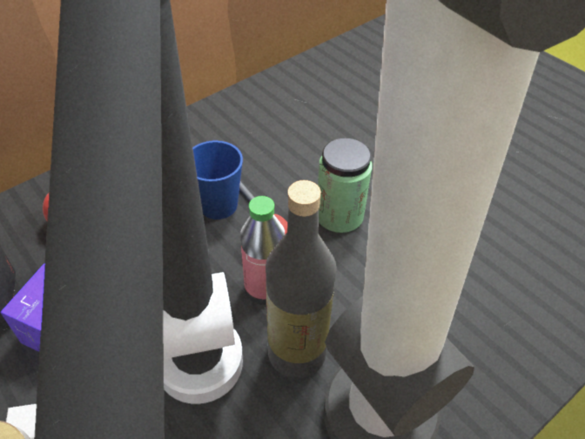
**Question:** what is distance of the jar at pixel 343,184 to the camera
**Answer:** 32.1 inches

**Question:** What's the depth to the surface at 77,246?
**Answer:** 11.8 inches

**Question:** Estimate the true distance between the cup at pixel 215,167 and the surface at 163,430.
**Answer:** 25.5 inches

